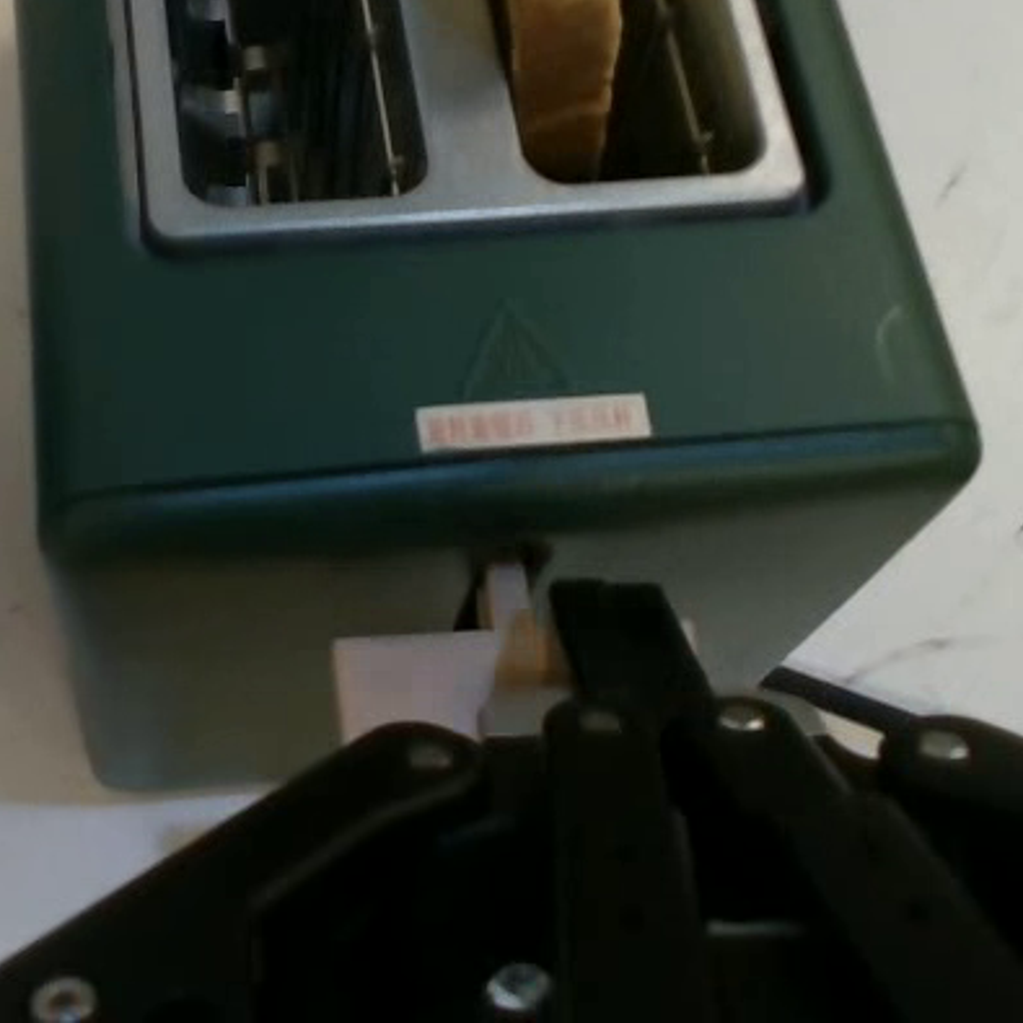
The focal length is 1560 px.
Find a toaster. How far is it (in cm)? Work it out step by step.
Position in the image: (361, 361)
Opposite edges: (31, 286), (913, 245)
Size in the image = √((913 − 31)² + (286 − 245)²) = 883 px
Real size ≈ 12.2 cm
Distance = focal length × real size / size in the image = 1560 × 12.2 / 883 = 21.6 cm
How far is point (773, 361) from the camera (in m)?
0.207
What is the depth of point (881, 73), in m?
0.429
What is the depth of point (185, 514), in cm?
19.5
